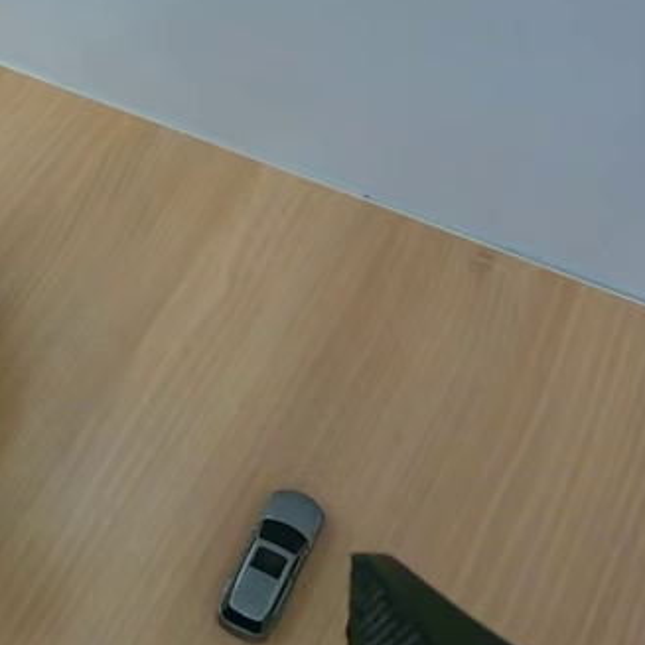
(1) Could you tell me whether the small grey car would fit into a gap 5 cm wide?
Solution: Yes
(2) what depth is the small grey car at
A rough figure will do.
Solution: Roughly 32 cm from the viewpoint.
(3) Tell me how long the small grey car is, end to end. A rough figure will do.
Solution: I make the small grey car about 7 cm.
